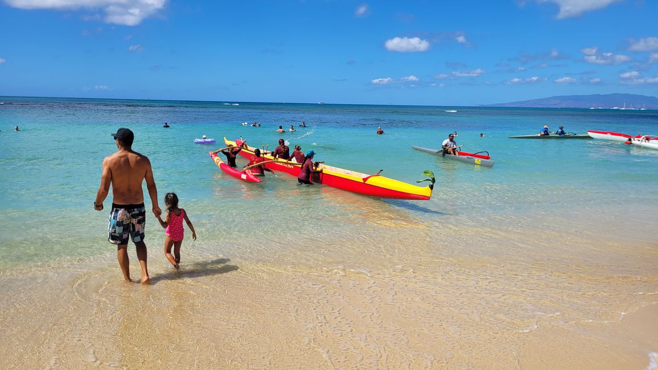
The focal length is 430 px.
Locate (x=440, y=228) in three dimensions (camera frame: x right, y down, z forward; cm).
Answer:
(213, 83, 818)

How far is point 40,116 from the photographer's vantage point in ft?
145

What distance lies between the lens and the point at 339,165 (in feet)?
59.4

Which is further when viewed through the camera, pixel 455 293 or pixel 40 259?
pixel 40 259

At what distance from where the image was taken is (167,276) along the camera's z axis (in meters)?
5.49

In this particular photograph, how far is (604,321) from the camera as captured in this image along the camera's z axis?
4453 mm

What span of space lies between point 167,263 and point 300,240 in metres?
2.17

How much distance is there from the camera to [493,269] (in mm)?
5922

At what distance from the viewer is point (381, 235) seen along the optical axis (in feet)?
25.1

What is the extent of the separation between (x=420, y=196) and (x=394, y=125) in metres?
41.3

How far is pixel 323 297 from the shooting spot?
4.91 meters

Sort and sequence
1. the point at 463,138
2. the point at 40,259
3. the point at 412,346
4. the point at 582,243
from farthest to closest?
the point at 463,138 > the point at 582,243 > the point at 40,259 > the point at 412,346

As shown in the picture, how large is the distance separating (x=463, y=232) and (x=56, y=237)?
7.07 metres

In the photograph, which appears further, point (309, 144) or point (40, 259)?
point (309, 144)

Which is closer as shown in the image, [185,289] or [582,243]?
[185,289]

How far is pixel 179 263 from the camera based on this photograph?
5957mm

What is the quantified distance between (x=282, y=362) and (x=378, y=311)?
52.1 inches

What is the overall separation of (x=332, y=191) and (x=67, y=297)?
7.48 m

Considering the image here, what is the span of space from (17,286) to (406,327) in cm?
462

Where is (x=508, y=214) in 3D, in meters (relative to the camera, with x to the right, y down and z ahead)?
(3.92, 0.64, 9.33)

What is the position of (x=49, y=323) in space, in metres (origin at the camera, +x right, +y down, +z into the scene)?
(-2.78, 1.38, 4.26)

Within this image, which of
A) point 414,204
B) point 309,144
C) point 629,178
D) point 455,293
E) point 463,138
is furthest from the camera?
point 463,138

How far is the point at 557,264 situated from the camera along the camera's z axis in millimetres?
6195
